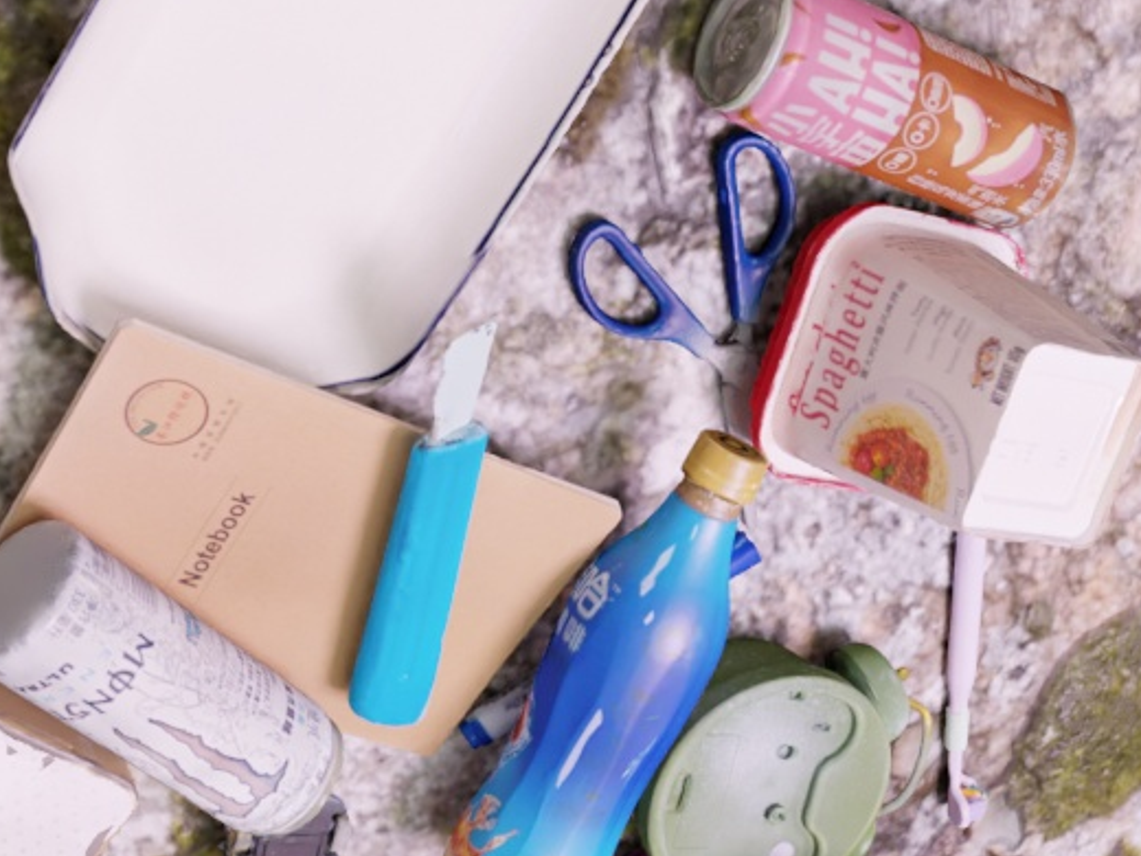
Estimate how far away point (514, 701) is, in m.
0.835
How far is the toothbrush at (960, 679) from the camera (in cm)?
92.5
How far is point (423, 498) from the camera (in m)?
0.728
